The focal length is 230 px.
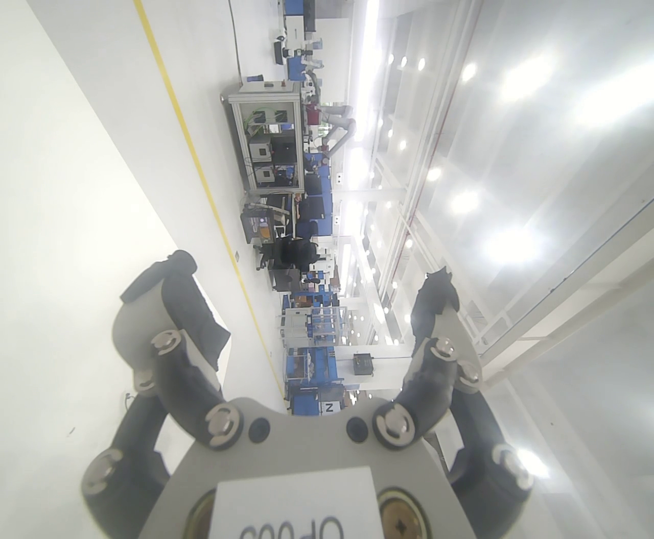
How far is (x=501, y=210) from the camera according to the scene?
366.0 cm

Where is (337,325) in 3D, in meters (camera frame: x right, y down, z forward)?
(0.620, 1.580, 6.173)

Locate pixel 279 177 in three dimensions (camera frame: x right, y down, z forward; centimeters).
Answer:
(-51.1, -129.9, 328.3)

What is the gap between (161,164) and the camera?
1569mm

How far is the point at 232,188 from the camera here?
2755mm

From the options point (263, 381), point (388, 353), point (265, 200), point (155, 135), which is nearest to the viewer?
point (155, 135)

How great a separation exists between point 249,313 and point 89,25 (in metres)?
2.855

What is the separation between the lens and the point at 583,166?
2.588m

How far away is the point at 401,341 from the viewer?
675.9 centimetres

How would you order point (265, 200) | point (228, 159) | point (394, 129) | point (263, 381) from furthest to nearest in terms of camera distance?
1. point (394, 129)
2. point (263, 381)
3. point (265, 200)
4. point (228, 159)

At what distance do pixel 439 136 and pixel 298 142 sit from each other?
10.985 ft

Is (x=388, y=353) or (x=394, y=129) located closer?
(x=394, y=129)

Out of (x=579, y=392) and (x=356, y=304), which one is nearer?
(x=579, y=392)

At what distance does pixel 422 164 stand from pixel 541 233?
105.24 inches

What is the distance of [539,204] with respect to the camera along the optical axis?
310.8 cm

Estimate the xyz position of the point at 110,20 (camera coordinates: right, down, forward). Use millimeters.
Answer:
(-1077, -1302, 1198)

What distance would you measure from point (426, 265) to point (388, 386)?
3300 mm

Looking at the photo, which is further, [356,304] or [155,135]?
[356,304]

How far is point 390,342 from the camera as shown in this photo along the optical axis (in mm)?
6828

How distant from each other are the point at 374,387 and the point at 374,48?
25.894 feet

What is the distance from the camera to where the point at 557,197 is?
2896 mm

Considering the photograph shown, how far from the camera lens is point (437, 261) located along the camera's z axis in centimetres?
527.1

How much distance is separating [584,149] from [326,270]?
4.371m
